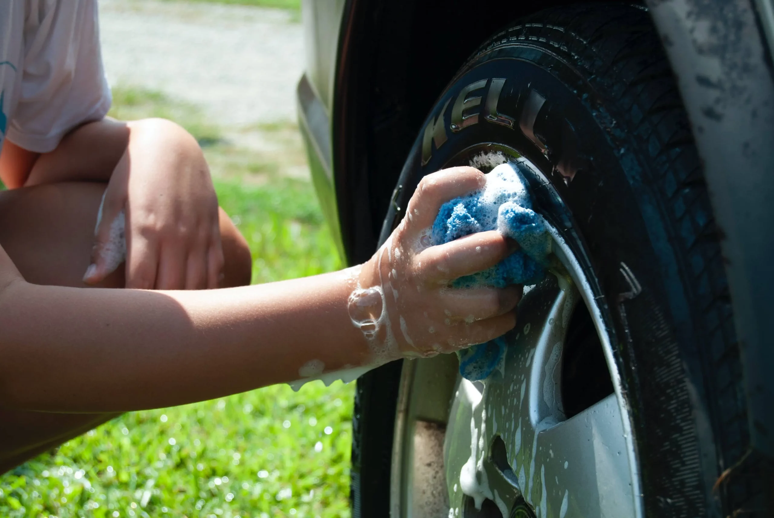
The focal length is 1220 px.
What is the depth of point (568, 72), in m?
0.654
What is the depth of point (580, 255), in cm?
63.8
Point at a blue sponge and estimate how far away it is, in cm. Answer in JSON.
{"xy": [509, 270], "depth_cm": 67.9}
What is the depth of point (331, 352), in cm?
72.4
